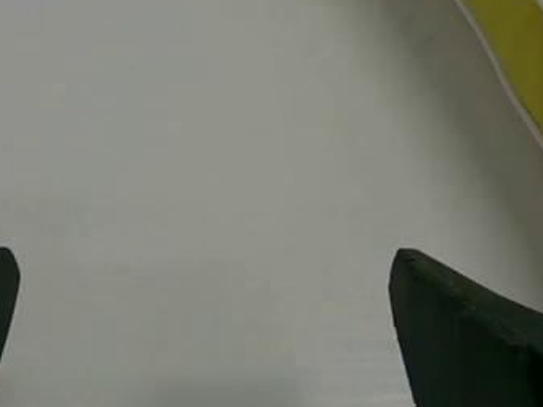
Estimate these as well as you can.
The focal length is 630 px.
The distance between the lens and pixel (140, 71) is 29 cm.
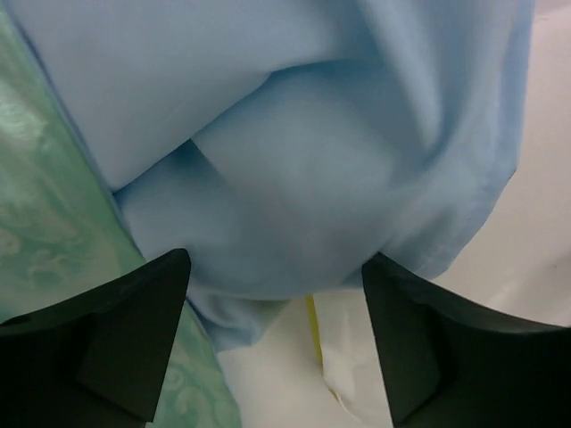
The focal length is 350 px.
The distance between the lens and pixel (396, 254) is 15 cm.
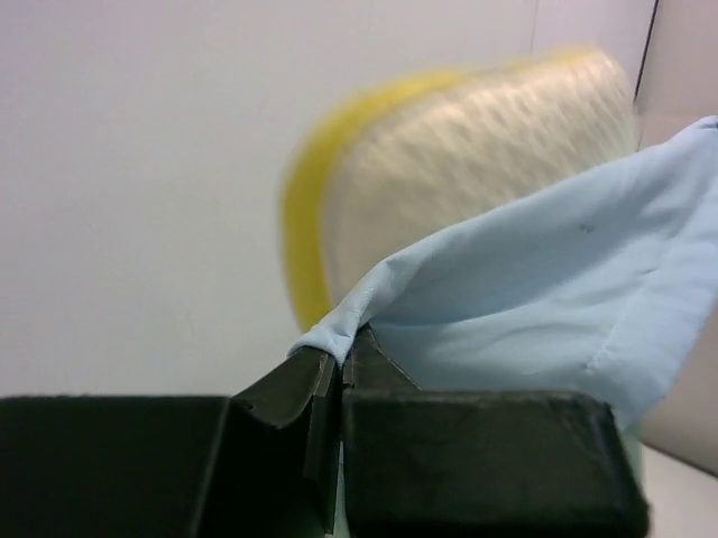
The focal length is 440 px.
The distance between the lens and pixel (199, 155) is 49 cm.
